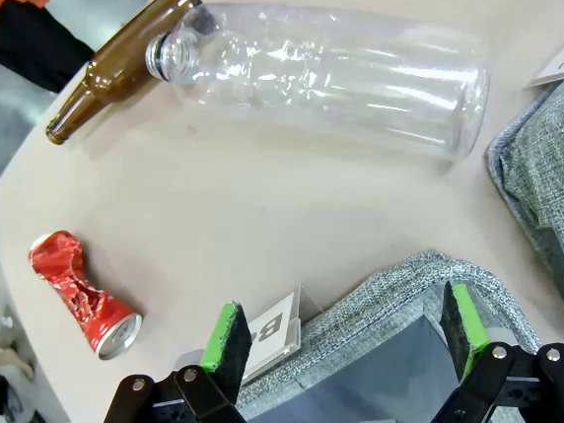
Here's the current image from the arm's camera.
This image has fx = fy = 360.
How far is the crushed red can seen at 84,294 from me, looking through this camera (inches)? about 10.0 inches
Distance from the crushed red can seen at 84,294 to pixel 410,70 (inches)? about 11.5 inches
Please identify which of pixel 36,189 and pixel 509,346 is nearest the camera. pixel 509,346
